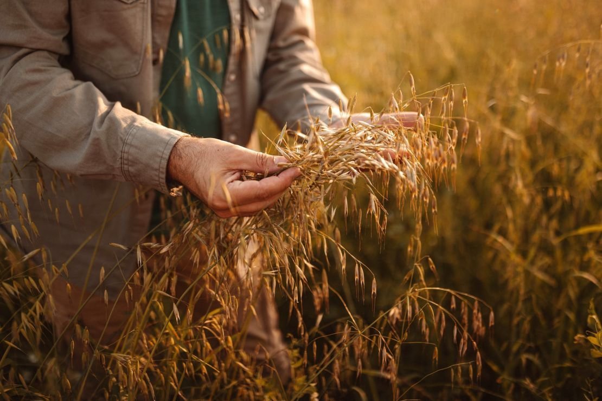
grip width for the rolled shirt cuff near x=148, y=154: 9.8 centimetres.
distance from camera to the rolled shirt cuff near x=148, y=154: 108.4 centimetres.
